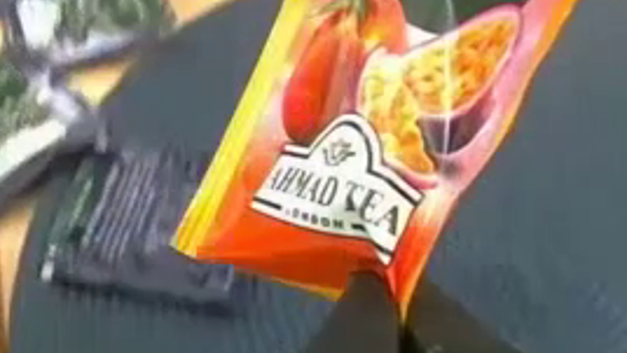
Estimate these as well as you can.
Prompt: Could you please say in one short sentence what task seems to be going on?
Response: A gripper seems to be picking up or moving a tea sachet.

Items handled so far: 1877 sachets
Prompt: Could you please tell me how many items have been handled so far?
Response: 1877 sachets

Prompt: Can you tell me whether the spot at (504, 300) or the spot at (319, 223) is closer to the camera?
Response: The spot at (319, 223) sits closer.

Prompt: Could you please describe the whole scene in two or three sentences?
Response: A shiny orange-red Ahmad Tea London sachet with fruit printed on it is held up near dark gripper tips at the bottom of the view. Behind it is a dark surface with a blurry dark packet-like item on the left. More blurry packet-like items and patches of a tan, wood-like surface show at the left and top left.

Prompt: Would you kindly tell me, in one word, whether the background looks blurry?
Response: Yes

